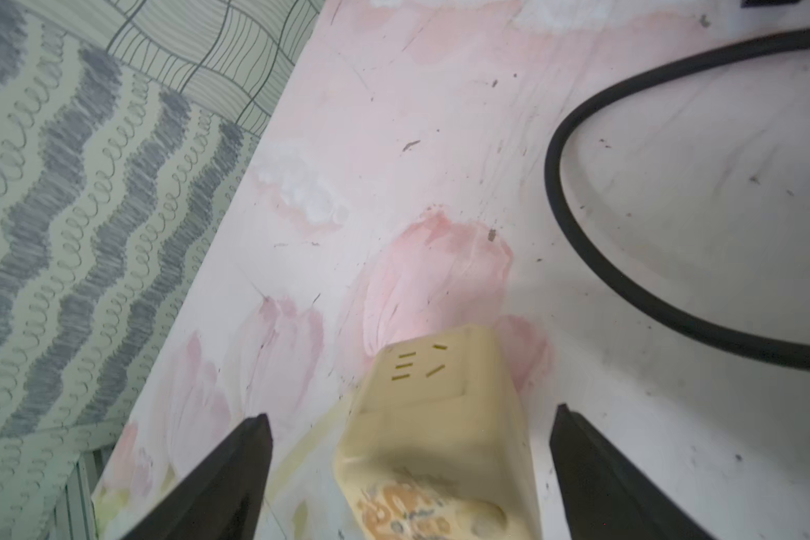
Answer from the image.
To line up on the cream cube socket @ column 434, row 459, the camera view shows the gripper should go down.
